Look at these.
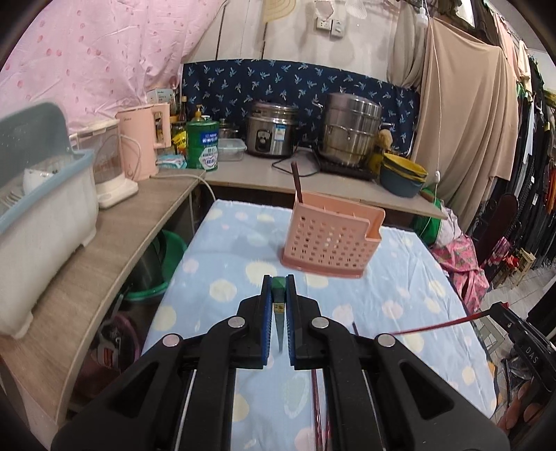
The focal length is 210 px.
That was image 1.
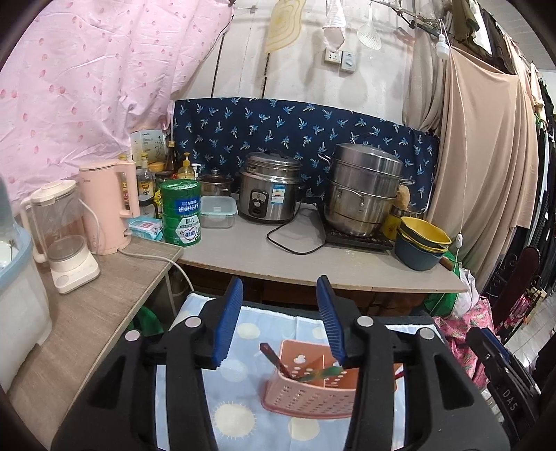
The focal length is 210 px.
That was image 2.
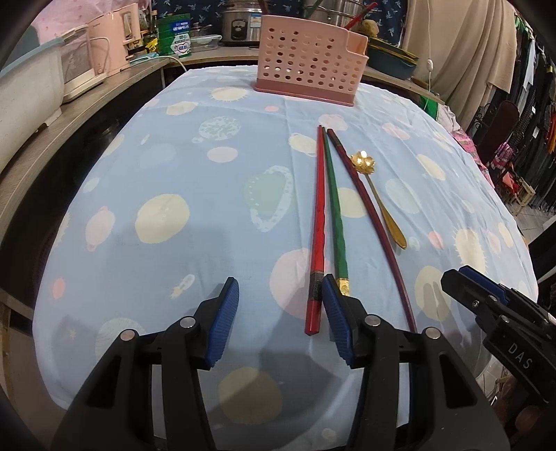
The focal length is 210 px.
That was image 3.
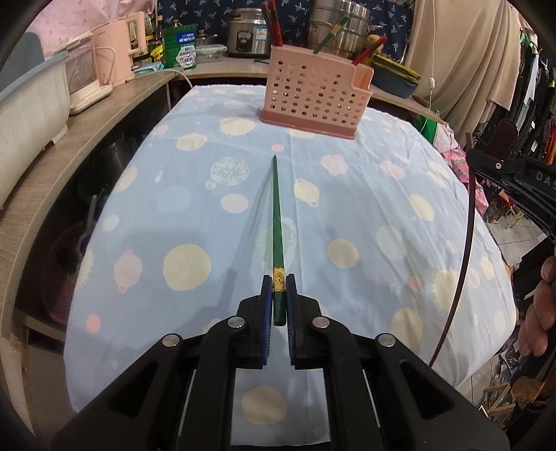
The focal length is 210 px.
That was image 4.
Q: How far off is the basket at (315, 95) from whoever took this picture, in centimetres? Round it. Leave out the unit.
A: 31
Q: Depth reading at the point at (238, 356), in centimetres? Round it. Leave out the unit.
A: 6
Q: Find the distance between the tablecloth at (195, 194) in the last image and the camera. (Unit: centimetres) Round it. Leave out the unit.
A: 23
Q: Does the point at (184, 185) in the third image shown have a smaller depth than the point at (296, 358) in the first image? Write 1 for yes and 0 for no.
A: 0
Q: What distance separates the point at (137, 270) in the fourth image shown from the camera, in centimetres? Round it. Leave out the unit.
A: 17
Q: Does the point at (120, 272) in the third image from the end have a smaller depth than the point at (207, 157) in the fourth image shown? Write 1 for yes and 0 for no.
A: 0
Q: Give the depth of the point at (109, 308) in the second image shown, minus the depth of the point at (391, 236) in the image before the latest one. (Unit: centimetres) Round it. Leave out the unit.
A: 15
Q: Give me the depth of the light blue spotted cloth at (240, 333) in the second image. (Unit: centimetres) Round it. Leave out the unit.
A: 39
